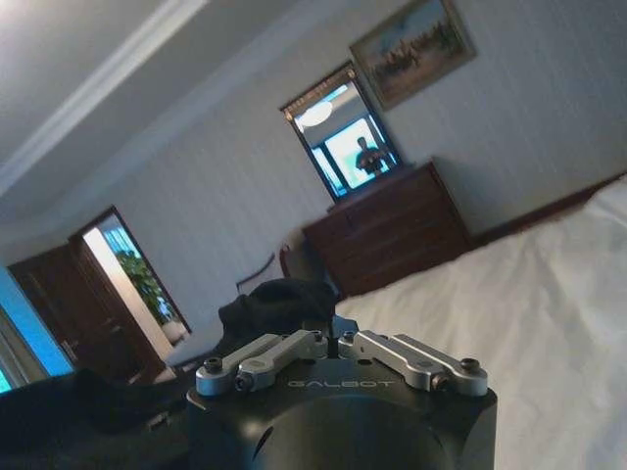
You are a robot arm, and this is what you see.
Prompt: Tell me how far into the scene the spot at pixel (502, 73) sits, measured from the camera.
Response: 2847 millimeters.

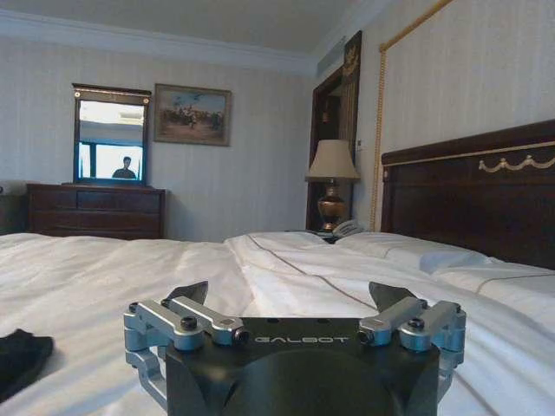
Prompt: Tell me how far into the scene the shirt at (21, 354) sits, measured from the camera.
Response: 510 millimeters.

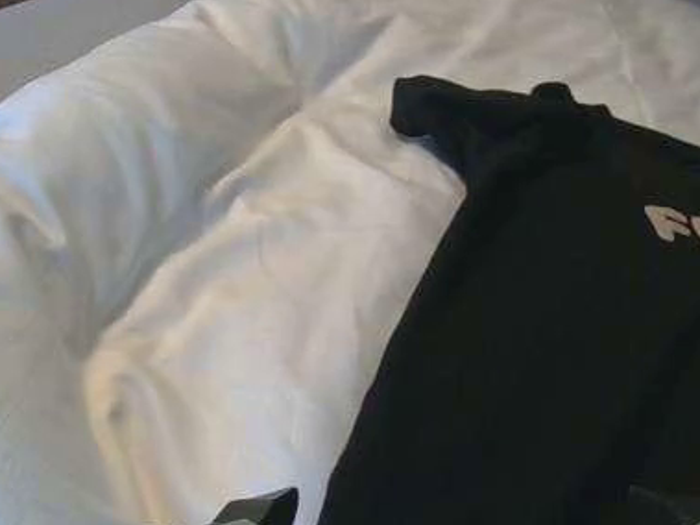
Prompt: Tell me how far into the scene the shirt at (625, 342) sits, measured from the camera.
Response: 376 millimeters.

